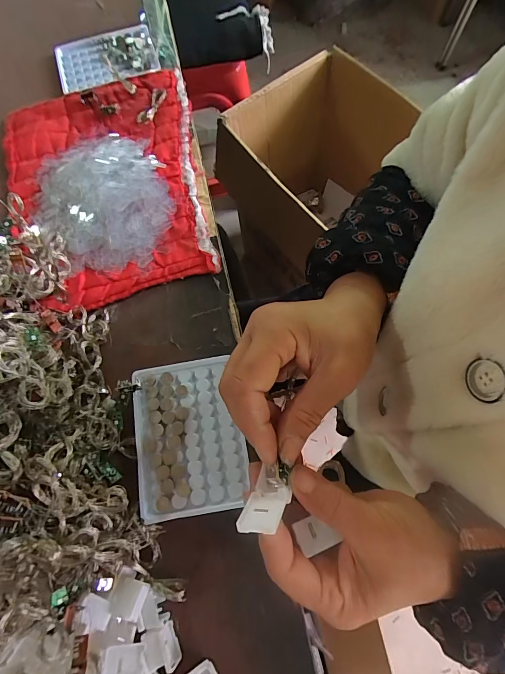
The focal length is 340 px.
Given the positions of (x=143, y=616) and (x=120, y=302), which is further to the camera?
(x=120, y=302)

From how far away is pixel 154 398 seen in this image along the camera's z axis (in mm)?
305

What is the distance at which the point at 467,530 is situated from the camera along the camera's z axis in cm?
20.0

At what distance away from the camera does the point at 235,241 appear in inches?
49.01

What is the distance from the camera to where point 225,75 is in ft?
2.908

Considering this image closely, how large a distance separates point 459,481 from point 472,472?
0.047 ft

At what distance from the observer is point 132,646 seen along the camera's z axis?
0.801ft

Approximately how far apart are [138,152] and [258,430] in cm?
38.8

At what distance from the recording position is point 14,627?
0.217 metres

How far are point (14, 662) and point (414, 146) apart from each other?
49.1 cm

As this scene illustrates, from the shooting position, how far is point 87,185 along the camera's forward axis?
38.4cm

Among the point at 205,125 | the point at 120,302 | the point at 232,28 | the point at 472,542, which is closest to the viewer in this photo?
the point at 472,542

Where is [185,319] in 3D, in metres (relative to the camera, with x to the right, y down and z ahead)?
(-0.070, -0.018, 0.359)

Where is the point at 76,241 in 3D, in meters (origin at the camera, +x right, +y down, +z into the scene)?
(-0.191, -0.104, 0.380)

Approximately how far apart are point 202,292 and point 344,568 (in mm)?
272

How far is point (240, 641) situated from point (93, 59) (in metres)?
0.692

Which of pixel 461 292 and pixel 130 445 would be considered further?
pixel 130 445

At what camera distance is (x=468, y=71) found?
1.517 meters

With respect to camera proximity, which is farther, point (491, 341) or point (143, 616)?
point (143, 616)

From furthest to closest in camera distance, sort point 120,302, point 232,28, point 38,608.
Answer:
1. point 232,28
2. point 120,302
3. point 38,608

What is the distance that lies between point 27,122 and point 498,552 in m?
0.633

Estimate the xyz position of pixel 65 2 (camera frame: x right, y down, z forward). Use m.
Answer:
(-0.299, -0.534, 0.572)

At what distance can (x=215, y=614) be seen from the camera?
27.0 cm
